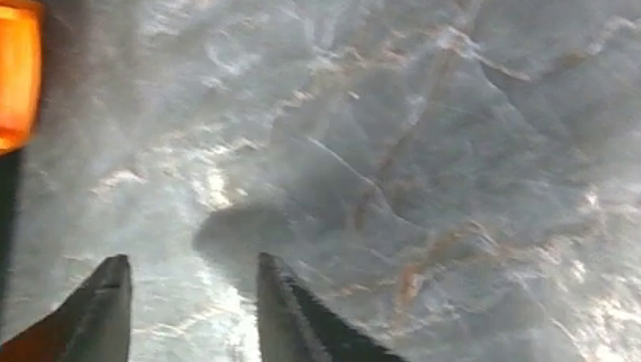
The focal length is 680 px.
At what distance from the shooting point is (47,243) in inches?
6.97

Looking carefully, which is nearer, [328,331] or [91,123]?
[328,331]

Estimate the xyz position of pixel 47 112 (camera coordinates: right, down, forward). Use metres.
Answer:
(-0.073, -0.019, 0.172)

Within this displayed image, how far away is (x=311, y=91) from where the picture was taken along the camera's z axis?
0.506 feet

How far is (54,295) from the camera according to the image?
7.03 inches

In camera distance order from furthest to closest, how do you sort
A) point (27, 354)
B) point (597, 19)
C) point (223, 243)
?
point (223, 243) → point (597, 19) → point (27, 354)

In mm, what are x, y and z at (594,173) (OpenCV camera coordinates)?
(52, -1, 143)

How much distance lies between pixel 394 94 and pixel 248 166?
3.7 cm

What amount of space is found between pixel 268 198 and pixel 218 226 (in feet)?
0.049

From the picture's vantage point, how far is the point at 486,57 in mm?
145

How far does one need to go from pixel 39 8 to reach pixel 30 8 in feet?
0.064

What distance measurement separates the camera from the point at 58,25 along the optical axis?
168mm

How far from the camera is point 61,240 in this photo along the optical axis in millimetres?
176

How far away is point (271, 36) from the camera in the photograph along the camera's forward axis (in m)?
0.155

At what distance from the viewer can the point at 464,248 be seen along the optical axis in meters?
0.151

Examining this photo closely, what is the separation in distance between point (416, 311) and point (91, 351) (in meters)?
0.083

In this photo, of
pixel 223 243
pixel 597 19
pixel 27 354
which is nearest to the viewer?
pixel 27 354

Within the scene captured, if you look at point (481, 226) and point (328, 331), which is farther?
point (481, 226)

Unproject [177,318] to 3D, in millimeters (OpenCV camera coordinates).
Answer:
(-37, 35, 170)

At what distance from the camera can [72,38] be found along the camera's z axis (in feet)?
0.549

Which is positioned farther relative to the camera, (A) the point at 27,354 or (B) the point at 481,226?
(B) the point at 481,226

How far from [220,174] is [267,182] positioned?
0.012m
